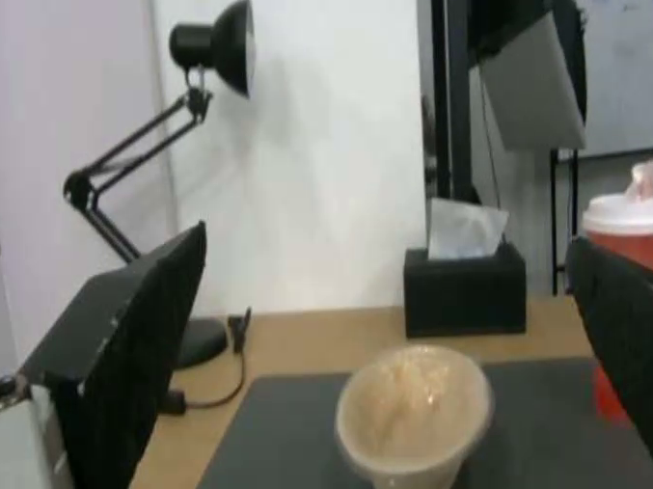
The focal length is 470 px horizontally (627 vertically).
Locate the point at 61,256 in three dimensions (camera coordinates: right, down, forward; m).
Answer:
(-0.578, 0.019, 1.048)

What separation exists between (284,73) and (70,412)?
2.975 feet

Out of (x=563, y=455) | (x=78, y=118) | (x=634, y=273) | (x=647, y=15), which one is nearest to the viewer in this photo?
(x=634, y=273)

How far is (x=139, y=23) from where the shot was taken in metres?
0.96

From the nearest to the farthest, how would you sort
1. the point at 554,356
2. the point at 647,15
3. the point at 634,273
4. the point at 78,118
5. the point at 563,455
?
the point at 634,273 → the point at 563,455 → the point at 554,356 → the point at 78,118 → the point at 647,15

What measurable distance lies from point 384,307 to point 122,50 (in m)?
0.66

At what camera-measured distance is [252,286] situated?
101.3 cm

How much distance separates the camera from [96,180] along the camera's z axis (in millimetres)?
937

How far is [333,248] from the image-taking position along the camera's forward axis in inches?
38.18

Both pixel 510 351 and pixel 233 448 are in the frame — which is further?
pixel 510 351

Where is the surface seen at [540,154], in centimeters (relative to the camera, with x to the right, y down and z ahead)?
(137.6, -43.2, 295.2)

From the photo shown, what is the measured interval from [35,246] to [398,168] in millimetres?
801

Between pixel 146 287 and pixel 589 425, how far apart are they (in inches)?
22.06

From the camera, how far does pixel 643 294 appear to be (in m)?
0.09

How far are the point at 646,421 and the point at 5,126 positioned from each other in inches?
47.93

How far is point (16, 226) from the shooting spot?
1.05 m

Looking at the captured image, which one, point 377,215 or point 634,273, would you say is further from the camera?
point 377,215

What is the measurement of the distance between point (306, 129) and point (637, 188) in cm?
61.2

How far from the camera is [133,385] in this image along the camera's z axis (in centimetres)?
10.0

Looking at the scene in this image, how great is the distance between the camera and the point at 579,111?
178.0 centimetres

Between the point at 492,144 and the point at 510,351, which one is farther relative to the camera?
the point at 492,144

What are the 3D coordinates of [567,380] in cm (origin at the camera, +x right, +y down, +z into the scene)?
(32.3, 13.7, 61.0)

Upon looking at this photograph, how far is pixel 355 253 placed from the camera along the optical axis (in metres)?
0.96
